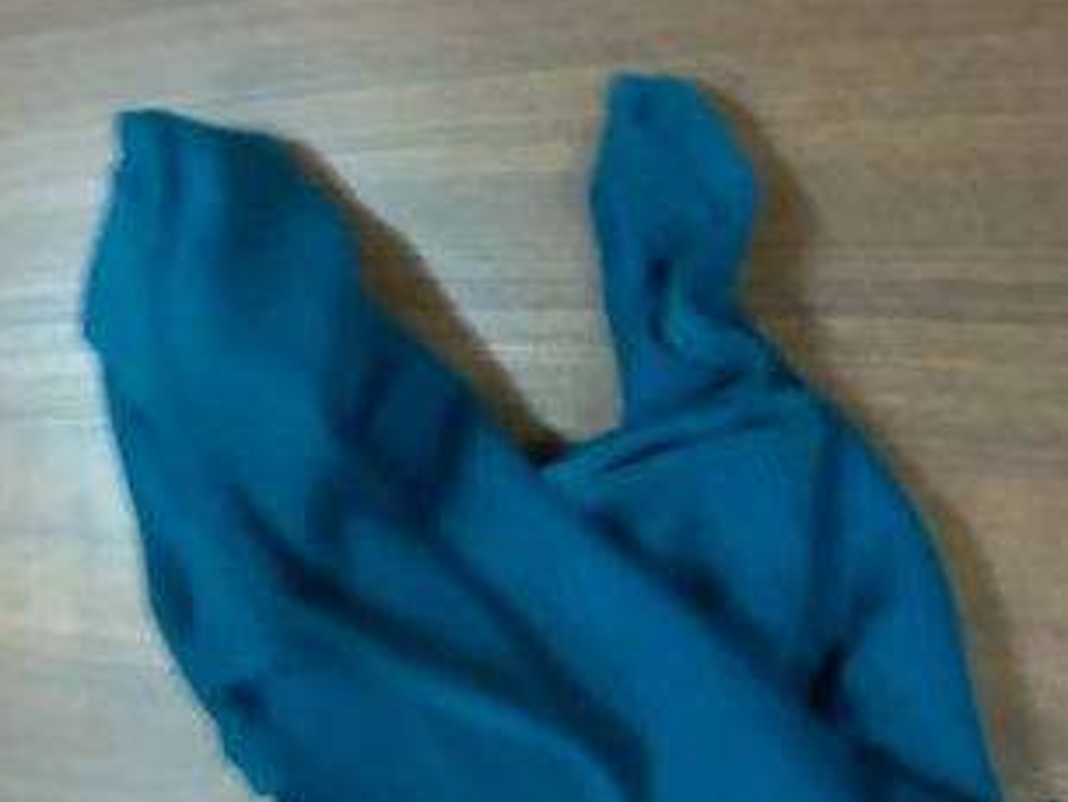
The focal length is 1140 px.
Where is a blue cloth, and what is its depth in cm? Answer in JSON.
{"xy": [579, 674], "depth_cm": 38.0}
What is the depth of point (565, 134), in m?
0.430
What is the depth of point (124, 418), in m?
0.454
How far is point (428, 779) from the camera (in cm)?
39.2
